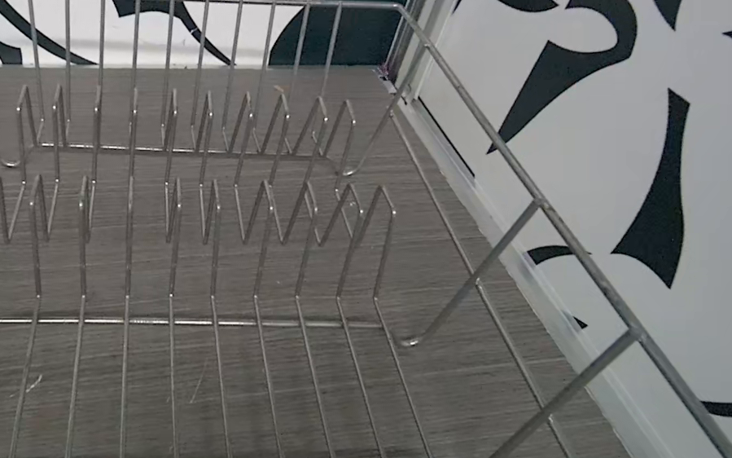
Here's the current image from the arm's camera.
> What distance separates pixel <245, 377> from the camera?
Around 316 millimetres.
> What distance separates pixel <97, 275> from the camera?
Around 322 millimetres.
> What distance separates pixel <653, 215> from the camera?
Around 440 millimetres.
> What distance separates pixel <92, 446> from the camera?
Around 260 millimetres.
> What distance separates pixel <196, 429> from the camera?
Around 287 millimetres.
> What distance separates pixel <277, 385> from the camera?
Around 321 millimetres.
